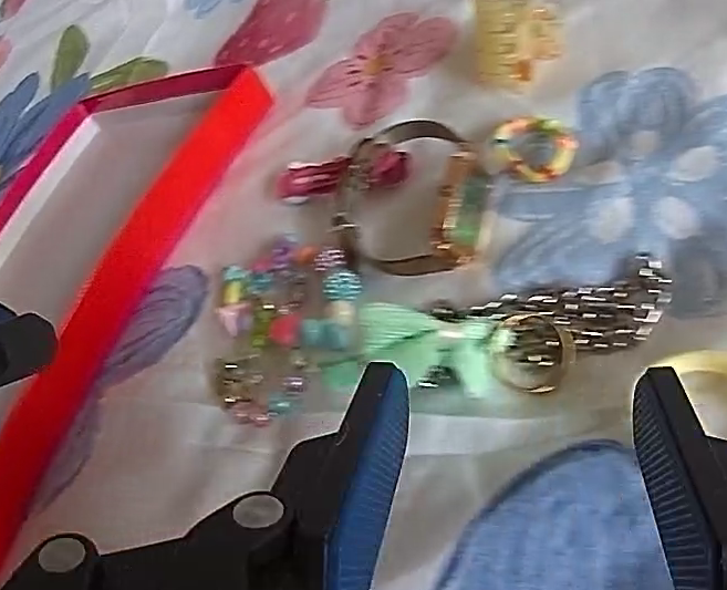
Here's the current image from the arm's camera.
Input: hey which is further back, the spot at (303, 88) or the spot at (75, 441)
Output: The spot at (303, 88)
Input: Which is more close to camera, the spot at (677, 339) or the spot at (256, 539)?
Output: The spot at (256, 539)
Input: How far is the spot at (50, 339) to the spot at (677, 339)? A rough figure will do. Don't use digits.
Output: Nineteen centimetres
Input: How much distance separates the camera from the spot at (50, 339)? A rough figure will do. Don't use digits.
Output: Twenty-one centimetres
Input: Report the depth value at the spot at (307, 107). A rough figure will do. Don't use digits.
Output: Thirty-four centimetres
